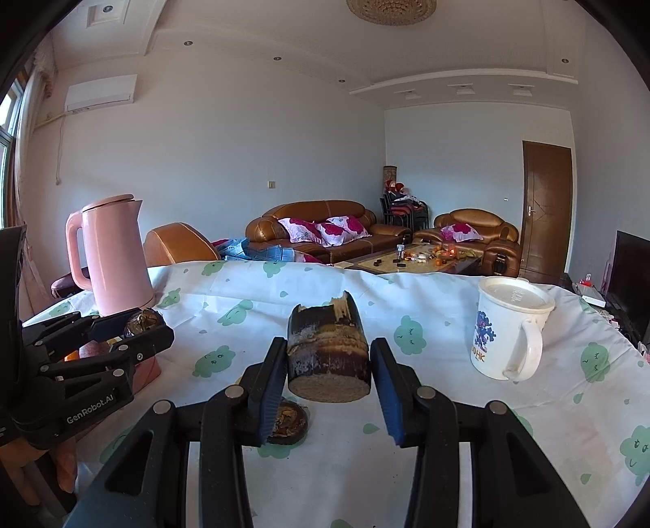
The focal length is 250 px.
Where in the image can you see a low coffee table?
(379, 268)

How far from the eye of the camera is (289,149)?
2890 millimetres

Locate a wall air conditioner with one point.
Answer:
(100,94)

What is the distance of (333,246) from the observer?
2602 mm

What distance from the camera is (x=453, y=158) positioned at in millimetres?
3406

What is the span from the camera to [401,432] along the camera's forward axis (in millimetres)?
63

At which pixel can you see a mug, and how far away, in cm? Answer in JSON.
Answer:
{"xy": [508, 329], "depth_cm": 19.5}

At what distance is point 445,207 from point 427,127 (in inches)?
58.76

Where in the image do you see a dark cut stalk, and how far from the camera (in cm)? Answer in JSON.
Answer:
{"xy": [327, 349], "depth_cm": 9.7}

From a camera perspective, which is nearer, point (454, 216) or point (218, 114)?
point (218, 114)

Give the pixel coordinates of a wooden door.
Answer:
[547,207]

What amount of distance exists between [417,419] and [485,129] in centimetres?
450.0

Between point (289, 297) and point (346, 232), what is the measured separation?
8.407 ft

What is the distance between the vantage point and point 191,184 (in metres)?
2.17

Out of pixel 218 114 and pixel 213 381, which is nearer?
pixel 213 381

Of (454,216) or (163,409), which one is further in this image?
(454,216)

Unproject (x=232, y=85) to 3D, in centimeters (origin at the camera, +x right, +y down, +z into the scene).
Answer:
(-111.1, -226.9, 210.3)

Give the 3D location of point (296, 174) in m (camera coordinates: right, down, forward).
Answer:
(-0.410, -1.388, 3.053)

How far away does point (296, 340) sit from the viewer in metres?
0.11

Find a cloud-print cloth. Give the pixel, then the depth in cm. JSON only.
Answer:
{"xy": [406, 317], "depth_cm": 33.4}

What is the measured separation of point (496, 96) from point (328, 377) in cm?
452.3

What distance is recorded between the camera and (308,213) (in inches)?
116.75

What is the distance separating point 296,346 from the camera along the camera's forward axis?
0.339 feet
